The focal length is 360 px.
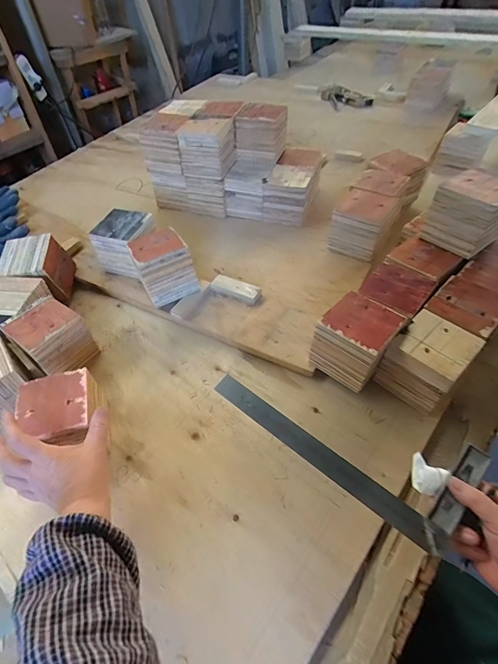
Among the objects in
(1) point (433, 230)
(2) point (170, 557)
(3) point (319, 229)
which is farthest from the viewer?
(3) point (319, 229)

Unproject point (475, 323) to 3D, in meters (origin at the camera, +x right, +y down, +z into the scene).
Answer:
(0.331, -0.011, 0.533)

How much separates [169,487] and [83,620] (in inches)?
8.16

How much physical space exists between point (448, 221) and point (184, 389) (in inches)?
21.04

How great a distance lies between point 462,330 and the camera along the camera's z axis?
20.53 inches

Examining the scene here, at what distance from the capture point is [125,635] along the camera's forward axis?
26.1cm

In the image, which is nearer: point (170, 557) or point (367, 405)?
point (170, 557)

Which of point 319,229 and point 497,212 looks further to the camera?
point 319,229

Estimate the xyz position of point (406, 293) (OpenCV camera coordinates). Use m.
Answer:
(0.249, -0.060, 0.575)

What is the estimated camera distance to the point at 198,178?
84.3cm

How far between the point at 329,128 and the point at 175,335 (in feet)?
3.670

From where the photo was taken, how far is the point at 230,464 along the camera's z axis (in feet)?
1.570

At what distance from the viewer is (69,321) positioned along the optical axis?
0.544 metres

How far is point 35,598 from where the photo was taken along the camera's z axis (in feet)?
0.894

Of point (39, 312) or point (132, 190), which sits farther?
point (132, 190)

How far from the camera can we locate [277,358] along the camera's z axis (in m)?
0.577

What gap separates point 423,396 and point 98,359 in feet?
1.709

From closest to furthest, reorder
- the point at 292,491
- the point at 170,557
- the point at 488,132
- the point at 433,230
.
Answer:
1. the point at 170,557
2. the point at 292,491
3. the point at 433,230
4. the point at 488,132

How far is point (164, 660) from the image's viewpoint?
0.345m

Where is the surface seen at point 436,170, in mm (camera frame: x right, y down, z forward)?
(601, -515, 1195)

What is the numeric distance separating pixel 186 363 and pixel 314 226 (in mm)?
492

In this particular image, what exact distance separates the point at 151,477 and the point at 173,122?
2.496ft

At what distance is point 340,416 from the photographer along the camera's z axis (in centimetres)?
52.4
